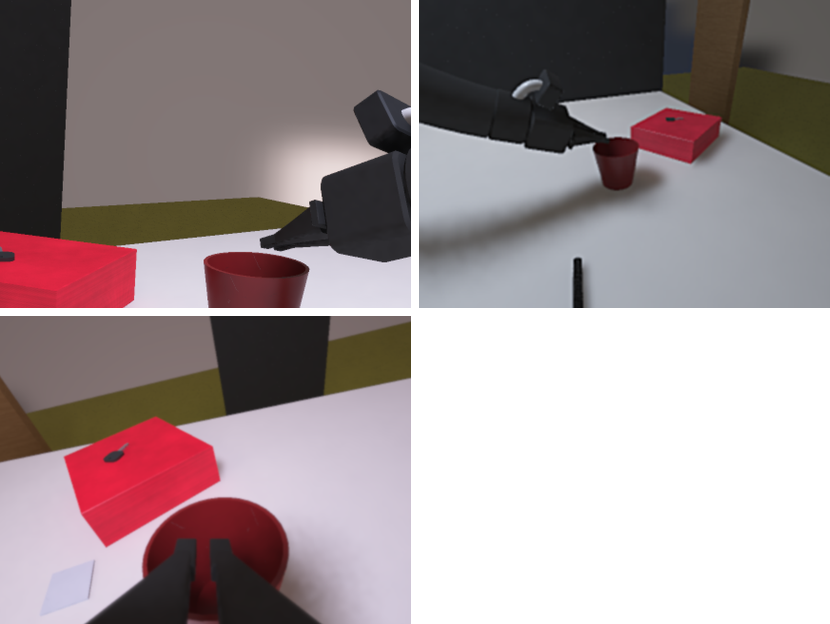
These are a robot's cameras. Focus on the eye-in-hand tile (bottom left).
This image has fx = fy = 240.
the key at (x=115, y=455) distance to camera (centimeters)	32.2
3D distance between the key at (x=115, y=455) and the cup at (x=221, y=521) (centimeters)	20.4
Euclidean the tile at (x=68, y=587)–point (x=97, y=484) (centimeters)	11.1
